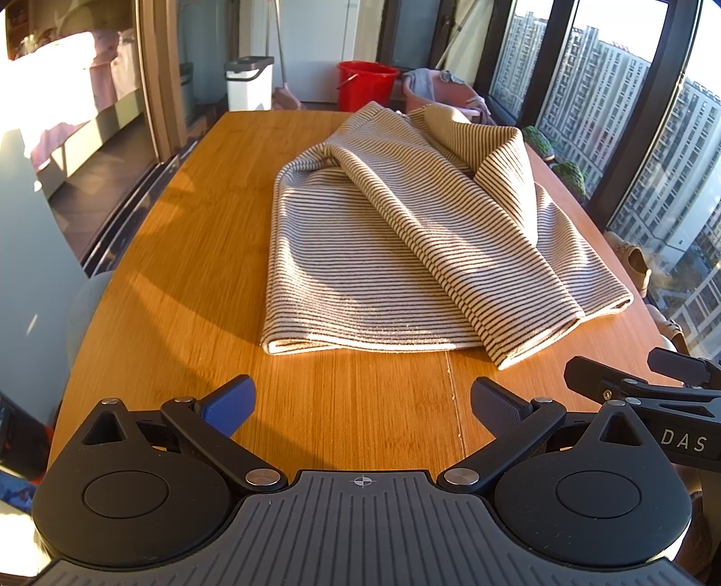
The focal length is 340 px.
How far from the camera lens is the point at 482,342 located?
21.9 cm

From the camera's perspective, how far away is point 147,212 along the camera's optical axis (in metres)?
1.04

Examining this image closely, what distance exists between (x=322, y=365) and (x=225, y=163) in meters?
0.28

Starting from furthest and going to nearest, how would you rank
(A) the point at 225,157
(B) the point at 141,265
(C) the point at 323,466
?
(A) the point at 225,157, (B) the point at 141,265, (C) the point at 323,466

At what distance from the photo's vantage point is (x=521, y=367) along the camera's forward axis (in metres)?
0.22

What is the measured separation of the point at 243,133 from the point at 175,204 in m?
0.19

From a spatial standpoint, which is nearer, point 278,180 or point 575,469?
point 575,469

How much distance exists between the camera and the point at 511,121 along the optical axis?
4.978ft

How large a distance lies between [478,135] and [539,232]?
12.0 cm

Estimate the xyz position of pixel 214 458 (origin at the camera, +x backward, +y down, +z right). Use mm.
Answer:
(-66, 37, -33)

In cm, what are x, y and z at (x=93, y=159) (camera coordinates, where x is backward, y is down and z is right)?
(-127.0, -75.4, -145.0)

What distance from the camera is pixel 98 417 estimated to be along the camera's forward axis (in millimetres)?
69

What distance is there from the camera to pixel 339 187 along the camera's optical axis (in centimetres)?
30.1

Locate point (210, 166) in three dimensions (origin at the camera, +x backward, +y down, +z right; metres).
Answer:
(-0.339, -0.153, -0.173)

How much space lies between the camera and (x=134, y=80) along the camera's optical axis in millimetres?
1374

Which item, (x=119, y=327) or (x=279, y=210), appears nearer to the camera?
(x=119, y=327)

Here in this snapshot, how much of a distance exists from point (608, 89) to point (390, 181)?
1199mm

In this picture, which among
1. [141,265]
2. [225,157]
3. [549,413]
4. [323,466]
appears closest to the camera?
[549,413]

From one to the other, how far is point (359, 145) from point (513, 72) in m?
1.86

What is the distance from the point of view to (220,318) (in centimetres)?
21.2

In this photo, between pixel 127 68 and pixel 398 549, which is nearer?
pixel 398 549

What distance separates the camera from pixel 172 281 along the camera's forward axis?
226 millimetres

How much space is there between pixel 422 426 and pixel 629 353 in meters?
0.23
